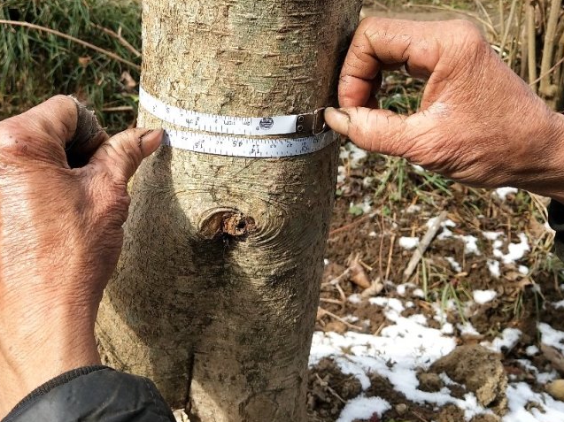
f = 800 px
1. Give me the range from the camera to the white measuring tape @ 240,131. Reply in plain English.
About 0.49 m from the camera.
